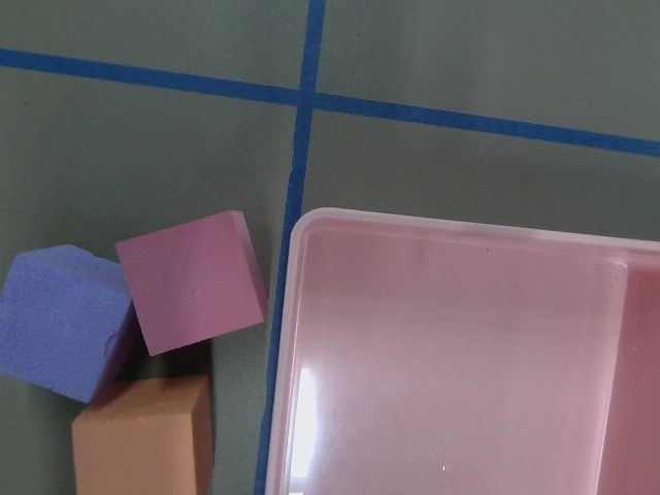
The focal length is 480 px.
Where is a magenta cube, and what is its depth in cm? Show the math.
Pixel: (196, 284)
Endpoints: (178, 226), (212, 338)
Size in pixels = √((212 − 178)² + (338 − 226)²) = 117 px
True size ≈ 5.9 cm
Distance from the camera = focal length × true size / size in pixels = 480 × 5.9 / 117 = 24.2 cm
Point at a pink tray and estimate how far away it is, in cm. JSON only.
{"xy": [461, 358], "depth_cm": 31.6}
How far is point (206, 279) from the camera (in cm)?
24.0
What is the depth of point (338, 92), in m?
0.297
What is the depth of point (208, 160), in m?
0.293
